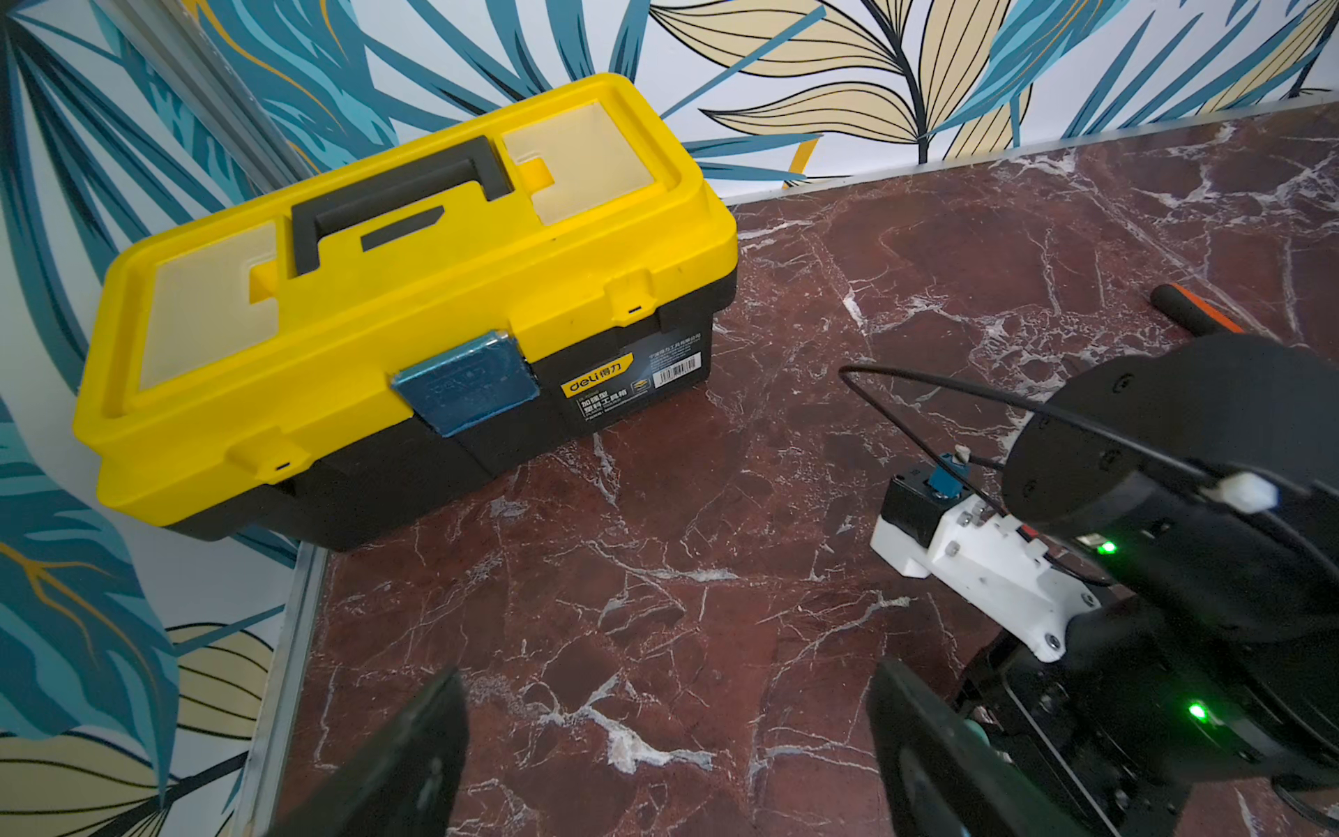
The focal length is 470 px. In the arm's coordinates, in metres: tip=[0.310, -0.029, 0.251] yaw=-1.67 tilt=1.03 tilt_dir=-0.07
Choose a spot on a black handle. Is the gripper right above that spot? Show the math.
Black handle: at (405, 190)
Where the gripper would land: (688, 713)
Gap right in the image: about -0.164 m
Gap up in the image: about 0.255 m
Image right, in the arm's axes = (cos(yaw), sin(yaw)) = (cos(-1.67), sin(-1.67)) = (-0.099, -0.995)
Image up, in the arm's axes = (-sin(yaw), cos(yaw)) = (0.995, -0.099)
Move = gap right * image right + gap up * image up = -0.164 * (-0.099, -0.995) + 0.255 * (0.995, -0.099) = (0.270, 0.138) m
New position = tip + move = (0.310, -0.029) + (0.270, 0.138) = (0.580, 0.109) m
Length of the move = sqrt(0.270^2 + 0.138^2) = 0.303 m
Lined up (within 0.02 m)? 0.303 >= 0.02, so no
